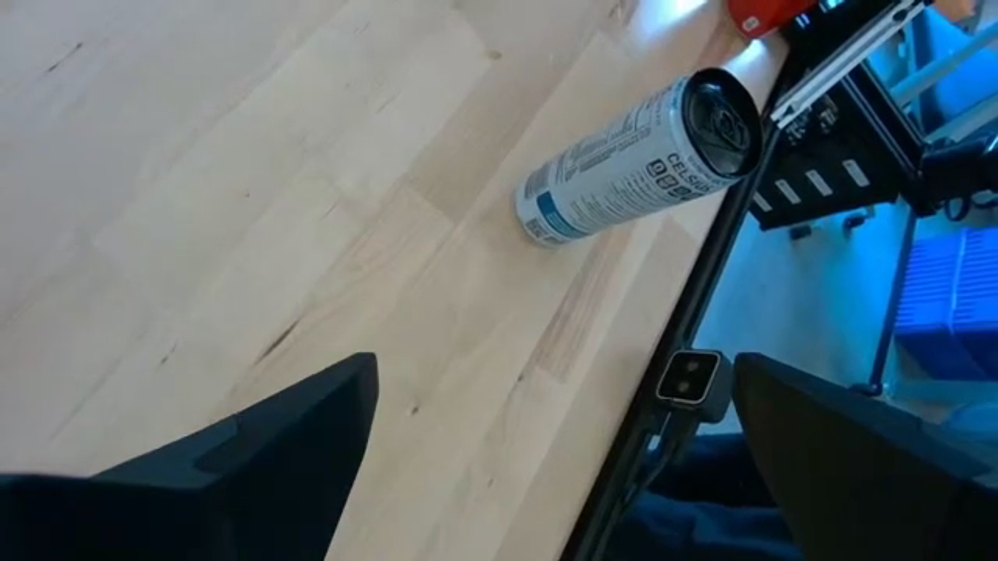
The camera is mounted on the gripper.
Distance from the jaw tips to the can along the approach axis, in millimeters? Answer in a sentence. In the gripper's forward direction, the gap from the tips to the can measures 141 mm.
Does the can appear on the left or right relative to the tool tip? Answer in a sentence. From the hand's current position, the can is to the right.
